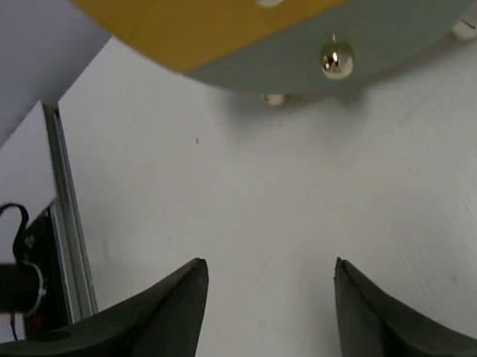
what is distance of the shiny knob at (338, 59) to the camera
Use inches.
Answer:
It's 9.6 inches away.
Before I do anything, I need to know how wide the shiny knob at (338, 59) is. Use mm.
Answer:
My estimate is 21 millimeters.
